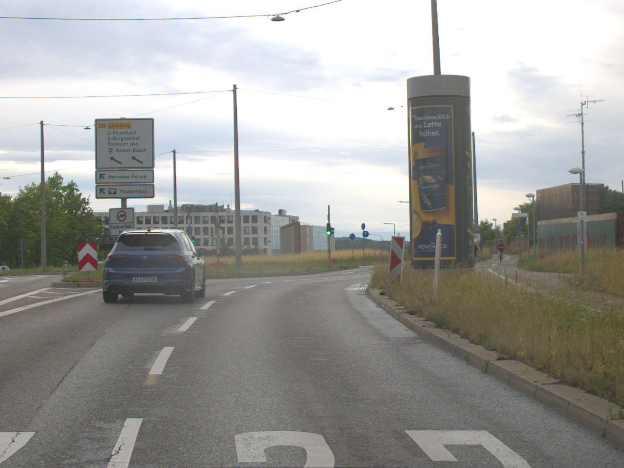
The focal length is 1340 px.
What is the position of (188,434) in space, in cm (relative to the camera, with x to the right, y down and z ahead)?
(-91, 147, 982)

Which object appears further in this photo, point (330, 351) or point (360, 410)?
point (330, 351)

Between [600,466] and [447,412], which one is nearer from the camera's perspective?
[600,466]

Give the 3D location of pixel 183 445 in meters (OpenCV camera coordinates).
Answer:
(-0.88, 1.45, 9.19)

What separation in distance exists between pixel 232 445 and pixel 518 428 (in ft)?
7.54

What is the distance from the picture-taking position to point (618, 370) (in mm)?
11240

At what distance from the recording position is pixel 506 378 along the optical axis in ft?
42.2

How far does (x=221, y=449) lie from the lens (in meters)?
9.09

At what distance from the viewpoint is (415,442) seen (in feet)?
31.0

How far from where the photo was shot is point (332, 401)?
37.9 feet

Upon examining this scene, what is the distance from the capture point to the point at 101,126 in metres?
47.7

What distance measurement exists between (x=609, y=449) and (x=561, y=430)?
93 centimetres

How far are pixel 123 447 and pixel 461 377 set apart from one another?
5.61m

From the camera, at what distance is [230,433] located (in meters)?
9.80

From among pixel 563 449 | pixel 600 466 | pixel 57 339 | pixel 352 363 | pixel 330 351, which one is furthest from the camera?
pixel 57 339

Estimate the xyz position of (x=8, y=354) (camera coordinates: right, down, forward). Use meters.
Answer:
(-3.59, 1.41, 15.78)

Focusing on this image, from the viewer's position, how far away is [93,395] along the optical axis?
11.9m

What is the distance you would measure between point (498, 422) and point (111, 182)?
38486 mm

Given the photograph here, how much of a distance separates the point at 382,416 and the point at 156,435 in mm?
1999

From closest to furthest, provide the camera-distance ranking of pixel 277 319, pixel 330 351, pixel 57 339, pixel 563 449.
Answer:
pixel 563 449
pixel 330 351
pixel 57 339
pixel 277 319

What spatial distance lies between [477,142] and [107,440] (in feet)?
70.3

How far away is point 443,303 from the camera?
19805mm

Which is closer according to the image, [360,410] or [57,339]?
[360,410]
